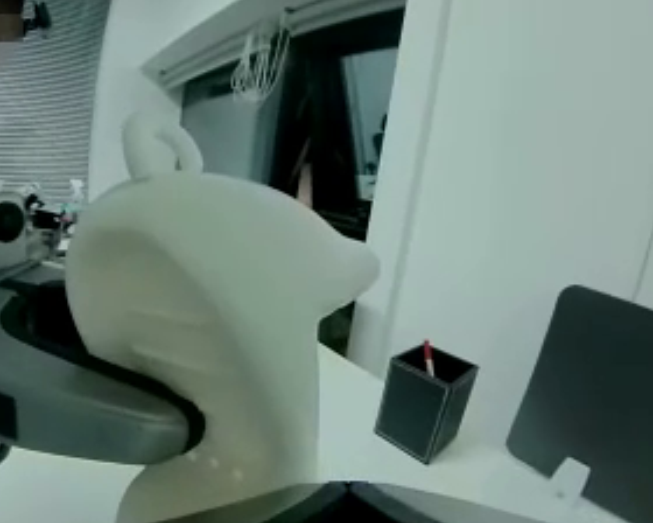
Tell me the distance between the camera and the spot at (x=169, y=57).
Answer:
1807 mm
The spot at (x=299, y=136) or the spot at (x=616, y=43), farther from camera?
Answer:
the spot at (x=299, y=136)
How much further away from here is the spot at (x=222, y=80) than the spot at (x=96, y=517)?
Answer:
1640 mm
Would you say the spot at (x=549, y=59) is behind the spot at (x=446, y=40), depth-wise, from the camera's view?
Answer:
nope
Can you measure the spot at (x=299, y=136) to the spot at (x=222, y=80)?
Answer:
839 mm
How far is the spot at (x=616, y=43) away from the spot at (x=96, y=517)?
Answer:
926 mm
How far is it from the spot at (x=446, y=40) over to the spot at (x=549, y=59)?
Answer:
219 mm
